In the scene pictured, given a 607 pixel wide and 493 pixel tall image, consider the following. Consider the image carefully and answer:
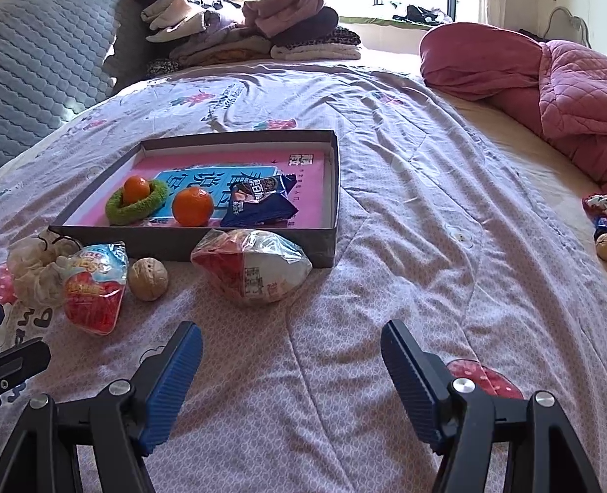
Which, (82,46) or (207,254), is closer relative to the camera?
(207,254)

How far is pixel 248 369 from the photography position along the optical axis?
17.4 cm

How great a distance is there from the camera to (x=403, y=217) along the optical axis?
0.934 ft

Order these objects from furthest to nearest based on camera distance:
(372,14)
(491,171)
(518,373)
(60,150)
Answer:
(372,14), (60,150), (491,171), (518,373)

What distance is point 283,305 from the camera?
20.6cm

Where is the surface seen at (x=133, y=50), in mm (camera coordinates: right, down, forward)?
(-763, -893, 1007)

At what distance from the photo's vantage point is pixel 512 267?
0.229 m

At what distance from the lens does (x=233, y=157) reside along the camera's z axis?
1.295 feet

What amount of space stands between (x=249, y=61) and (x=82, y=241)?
119.0cm

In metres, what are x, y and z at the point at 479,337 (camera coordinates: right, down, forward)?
(0.123, 0.063, 0.179)

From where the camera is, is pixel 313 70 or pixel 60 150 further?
pixel 313 70

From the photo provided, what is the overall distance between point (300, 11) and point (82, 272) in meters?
1.259

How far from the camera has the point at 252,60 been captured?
1135mm

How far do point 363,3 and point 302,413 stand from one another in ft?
11.751

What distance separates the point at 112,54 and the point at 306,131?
1.143m

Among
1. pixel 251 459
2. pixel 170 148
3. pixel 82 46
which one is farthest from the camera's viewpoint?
pixel 82 46

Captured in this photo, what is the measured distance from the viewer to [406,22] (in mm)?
2103

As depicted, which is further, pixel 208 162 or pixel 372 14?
pixel 372 14

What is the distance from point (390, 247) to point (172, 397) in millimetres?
206

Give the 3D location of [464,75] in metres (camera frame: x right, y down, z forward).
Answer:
(0.436, -0.459, 0.641)

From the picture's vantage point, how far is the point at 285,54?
3.578ft

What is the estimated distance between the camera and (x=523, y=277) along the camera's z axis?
21.7 cm

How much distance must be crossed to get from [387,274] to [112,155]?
46.2 centimetres
